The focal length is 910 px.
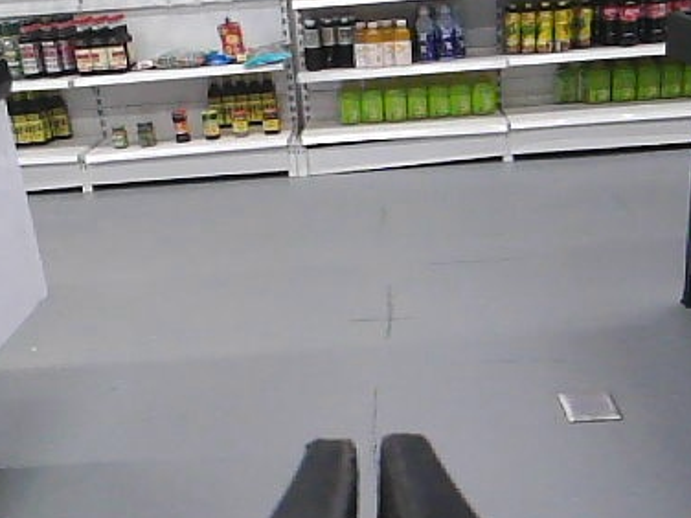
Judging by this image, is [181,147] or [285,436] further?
[181,147]

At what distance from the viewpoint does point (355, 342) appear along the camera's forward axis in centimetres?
237.6

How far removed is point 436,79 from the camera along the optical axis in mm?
4043

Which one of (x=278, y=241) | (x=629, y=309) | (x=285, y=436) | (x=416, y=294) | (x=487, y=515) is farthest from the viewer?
(x=278, y=241)

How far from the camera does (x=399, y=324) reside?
8.083 ft

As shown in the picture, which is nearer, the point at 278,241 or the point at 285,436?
the point at 285,436

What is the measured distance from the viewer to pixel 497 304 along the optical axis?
2.526m

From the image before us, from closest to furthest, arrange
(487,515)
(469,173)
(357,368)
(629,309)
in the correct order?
(487,515)
(357,368)
(629,309)
(469,173)

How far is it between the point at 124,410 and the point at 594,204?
1902 millimetres

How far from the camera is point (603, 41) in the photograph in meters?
3.915

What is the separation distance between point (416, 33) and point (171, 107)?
3.827ft

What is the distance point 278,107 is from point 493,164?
100.6 centimetres

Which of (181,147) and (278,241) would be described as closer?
(278,241)

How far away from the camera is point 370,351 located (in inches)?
91.01

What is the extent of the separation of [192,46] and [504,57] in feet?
4.626

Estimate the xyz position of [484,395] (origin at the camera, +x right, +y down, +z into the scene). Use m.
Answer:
(0.314, 0.312, 2.053)

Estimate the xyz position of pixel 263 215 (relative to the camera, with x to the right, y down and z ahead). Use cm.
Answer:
(-31.5, -16.5, 349.4)

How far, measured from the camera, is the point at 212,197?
380.5 cm

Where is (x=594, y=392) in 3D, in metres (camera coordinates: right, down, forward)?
(0.556, 0.299, 2.023)

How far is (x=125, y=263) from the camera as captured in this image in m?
3.113

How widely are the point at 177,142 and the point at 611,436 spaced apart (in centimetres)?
271.6

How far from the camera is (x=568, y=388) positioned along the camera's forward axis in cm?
205.4

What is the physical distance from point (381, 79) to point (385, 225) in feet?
3.405
